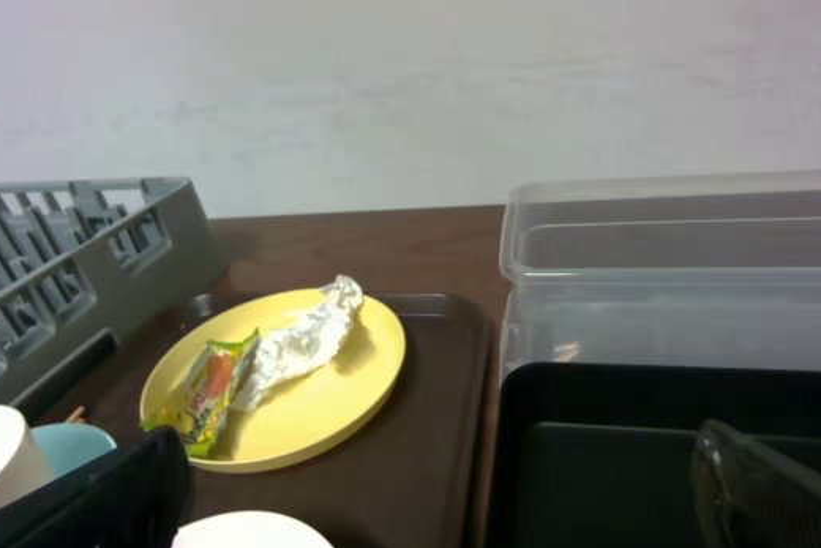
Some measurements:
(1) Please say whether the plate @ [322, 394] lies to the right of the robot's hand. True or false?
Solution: false
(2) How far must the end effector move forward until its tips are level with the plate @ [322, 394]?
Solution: Something like 22.0 cm.
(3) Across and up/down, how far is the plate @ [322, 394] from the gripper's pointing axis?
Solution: It's 7.5 cm left and 14.8 cm down.
